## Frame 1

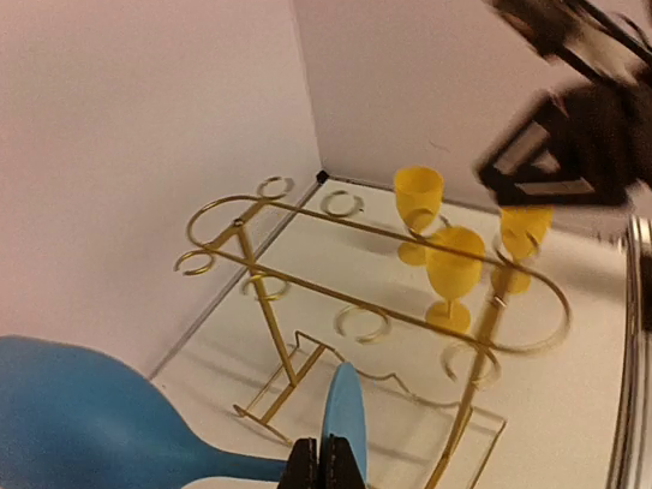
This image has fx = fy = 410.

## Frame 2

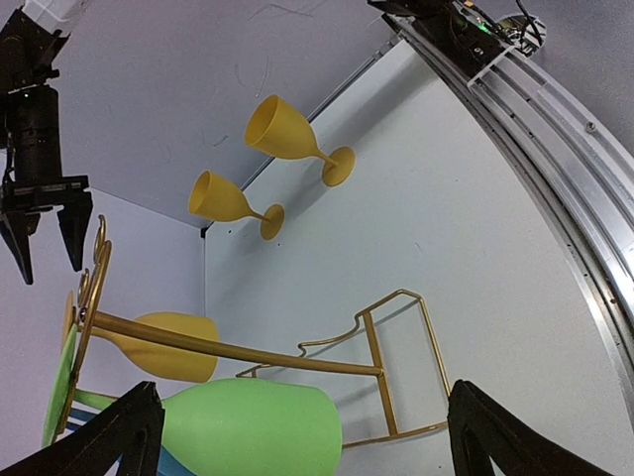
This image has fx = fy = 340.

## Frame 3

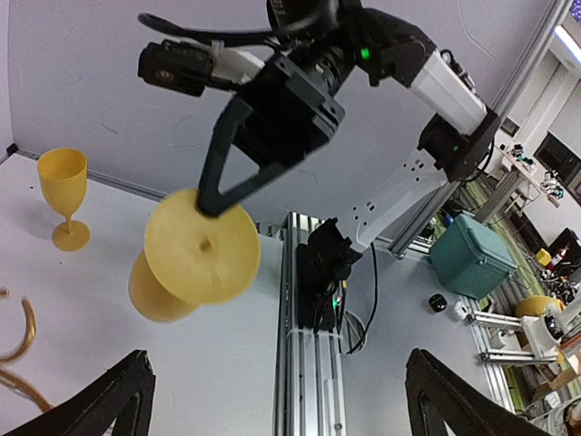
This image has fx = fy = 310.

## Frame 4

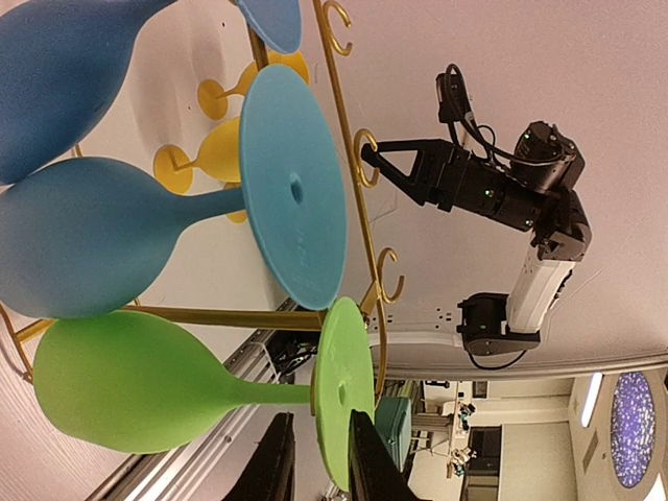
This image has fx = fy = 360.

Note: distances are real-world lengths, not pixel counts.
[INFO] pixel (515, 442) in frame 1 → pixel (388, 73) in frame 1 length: 0.70 m
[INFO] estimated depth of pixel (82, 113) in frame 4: 0.12 m
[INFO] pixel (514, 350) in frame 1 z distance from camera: 0.56 m
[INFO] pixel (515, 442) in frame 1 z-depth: 0.46 m
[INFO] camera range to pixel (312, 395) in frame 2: 0.21 m
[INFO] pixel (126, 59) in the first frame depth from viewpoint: 0.49 m
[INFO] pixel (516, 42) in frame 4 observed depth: 0.52 m
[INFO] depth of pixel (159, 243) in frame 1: 0.62 m
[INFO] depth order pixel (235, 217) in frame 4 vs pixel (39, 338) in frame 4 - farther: Pixel (235, 217) in frame 4
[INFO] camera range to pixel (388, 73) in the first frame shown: 0.77 m
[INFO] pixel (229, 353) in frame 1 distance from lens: 0.67 m
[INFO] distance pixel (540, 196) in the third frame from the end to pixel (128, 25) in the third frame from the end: 0.71 m
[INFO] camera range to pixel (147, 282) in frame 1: 0.61 m
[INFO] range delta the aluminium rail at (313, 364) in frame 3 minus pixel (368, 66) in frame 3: 0.22 m
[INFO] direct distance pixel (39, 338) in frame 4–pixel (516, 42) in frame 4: 0.84 m
